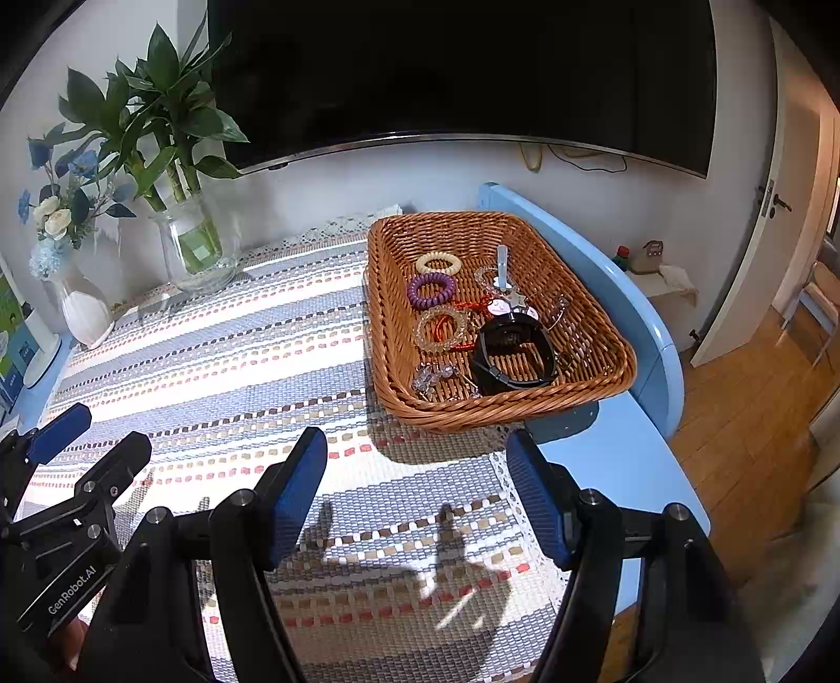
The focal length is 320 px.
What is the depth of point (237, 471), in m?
0.227
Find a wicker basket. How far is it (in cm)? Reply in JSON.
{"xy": [450, 406], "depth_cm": 18.5}
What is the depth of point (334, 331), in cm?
33.9
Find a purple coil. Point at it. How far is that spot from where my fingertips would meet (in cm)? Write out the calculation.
Where the fingertips would meet: at (421, 439), depth ≈ 12.9 cm
Purple coil: at (430, 278), depth ≈ 35.1 cm
Ahead = object depth − fingertip depth = 35.1 − 12.9 = 22.2 cm
Right of the fingertips ≈ 1.2 cm
Down from the fingertips ≈ -11.5 cm
Straight-line distance = √(ahead² + right² + down²) = √(22.2² + 1.2² + (-11.5)²) = 25.0 cm
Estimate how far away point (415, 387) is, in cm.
25.1
